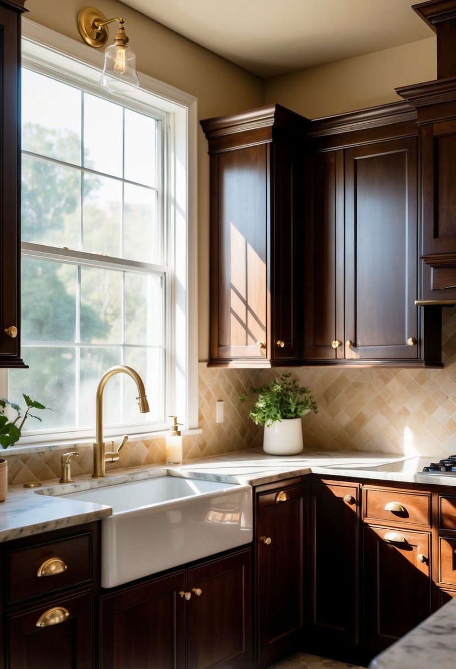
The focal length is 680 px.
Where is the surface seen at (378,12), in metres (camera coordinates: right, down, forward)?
(0.70, -1.50, 3.19)

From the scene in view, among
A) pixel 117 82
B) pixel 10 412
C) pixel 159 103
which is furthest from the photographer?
pixel 159 103

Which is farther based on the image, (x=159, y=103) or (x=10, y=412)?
(x=159, y=103)

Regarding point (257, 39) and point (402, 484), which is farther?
point (257, 39)

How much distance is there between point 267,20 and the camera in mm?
3268

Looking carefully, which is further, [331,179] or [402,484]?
[331,179]

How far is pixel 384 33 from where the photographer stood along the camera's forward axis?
341 cm

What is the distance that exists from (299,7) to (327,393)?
6.37 ft

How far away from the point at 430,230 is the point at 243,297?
0.95 metres

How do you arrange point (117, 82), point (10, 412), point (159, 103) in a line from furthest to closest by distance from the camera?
point (159, 103)
point (10, 412)
point (117, 82)

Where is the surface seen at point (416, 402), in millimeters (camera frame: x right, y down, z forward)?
(953, 343, 3461)

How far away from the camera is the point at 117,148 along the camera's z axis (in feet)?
10.3

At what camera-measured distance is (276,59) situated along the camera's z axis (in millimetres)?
3742

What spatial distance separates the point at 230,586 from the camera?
8.79 ft

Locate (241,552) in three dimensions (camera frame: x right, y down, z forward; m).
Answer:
(0.06, 0.88, 2.75)

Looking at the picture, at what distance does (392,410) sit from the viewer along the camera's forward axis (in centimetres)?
354

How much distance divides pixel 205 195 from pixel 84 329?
1062 mm

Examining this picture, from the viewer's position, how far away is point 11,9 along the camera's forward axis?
7.04ft

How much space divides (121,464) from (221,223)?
1331 mm

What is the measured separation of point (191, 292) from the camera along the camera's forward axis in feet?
11.1

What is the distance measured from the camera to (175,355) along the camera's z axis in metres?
3.40

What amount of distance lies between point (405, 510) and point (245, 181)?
1.74 meters

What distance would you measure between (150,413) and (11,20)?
1.82 metres
